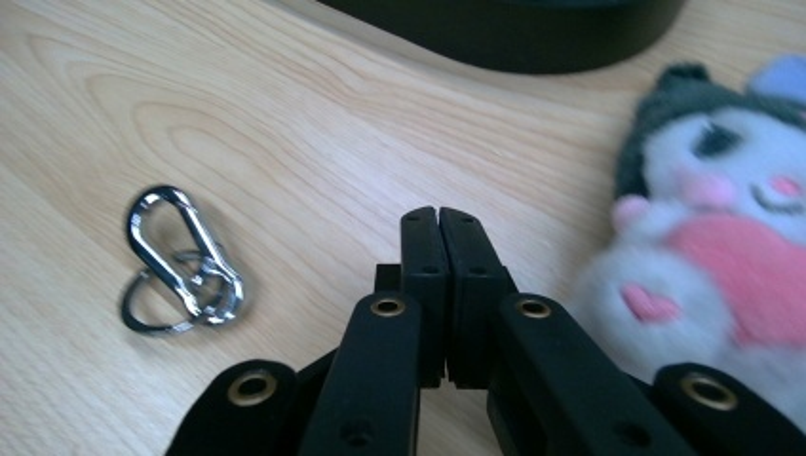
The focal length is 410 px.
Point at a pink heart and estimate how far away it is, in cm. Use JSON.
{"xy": [753, 263], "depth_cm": 8.2}
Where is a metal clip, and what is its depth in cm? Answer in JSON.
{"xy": [217, 310], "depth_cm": 11.2}
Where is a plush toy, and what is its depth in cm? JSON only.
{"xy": [689, 293], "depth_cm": 8.5}
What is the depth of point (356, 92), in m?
0.16
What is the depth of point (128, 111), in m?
0.16
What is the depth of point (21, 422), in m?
0.11
